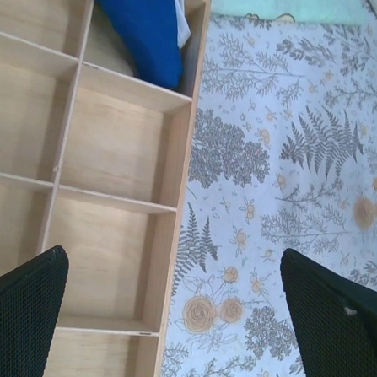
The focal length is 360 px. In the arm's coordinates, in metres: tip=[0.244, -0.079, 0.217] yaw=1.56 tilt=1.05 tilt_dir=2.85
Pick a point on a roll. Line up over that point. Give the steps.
Roll: at (146, 35)
Where the gripper would land: (80, 249)
Error right in the picture ≈ 0.039 m
Error up in the picture ≈ 0.186 m
Picture right, in the arm's axes = (cos(yaw), sin(yaw)) = (cos(1.56), sin(1.56)) = (0.011, 1.000)
Picture up, in the arm's axes = (-sin(yaw), cos(yaw)) = (-1.000, 0.011)
Move = error right * picture right + error up * picture up = 0.039 * (0.011, 1.000) + 0.186 * (-1.000, 0.011) = (-0.186, 0.041) m
New position = tip + move = (0.244, -0.079) + (-0.186, 0.041) = (0.058, -0.038) m
Length of the move = sqrt((-0.186)^2 + 0.041^2) = 0.190 m
Lined up to begin with (within 0.02 m)? 0.190 >= 0.02, so no
